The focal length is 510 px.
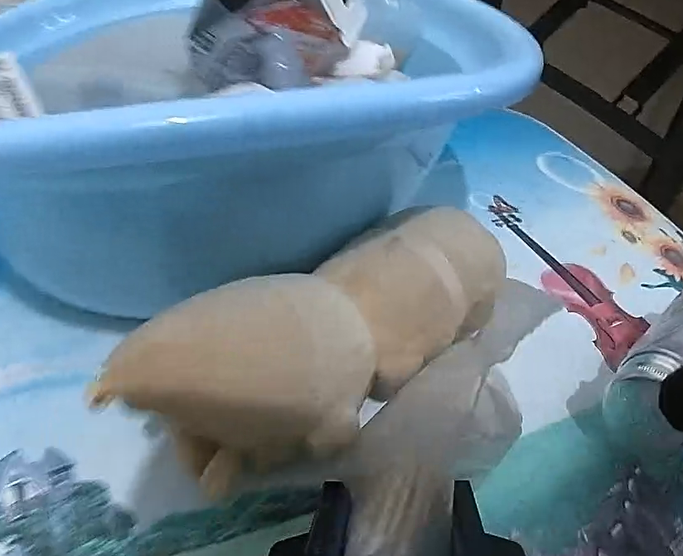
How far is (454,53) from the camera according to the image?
0.684ft

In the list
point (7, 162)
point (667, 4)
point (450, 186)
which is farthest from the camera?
point (667, 4)

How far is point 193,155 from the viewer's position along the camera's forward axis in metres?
0.087

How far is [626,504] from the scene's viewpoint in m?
0.133

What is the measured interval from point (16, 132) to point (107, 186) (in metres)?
0.028

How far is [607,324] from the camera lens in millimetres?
196

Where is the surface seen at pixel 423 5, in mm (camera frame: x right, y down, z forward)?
(37, -140, 231)

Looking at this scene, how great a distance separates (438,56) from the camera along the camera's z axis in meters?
0.219

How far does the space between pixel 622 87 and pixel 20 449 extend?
704 mm

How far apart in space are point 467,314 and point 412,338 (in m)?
0.020

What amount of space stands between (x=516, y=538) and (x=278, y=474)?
2.81 inches

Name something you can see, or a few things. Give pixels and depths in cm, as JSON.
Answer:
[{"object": "beige toy", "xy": [307, 343], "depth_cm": 11.6}]

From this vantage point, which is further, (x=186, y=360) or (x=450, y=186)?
(x=450, y=186)

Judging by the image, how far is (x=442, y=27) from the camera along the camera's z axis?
8.70 inches

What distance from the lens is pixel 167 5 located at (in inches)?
10.22

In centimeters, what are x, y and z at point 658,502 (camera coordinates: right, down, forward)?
(10.5, 7.1, 13.3)

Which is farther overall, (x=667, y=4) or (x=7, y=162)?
(x=667, y=4)

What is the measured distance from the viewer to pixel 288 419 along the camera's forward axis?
0.113 m
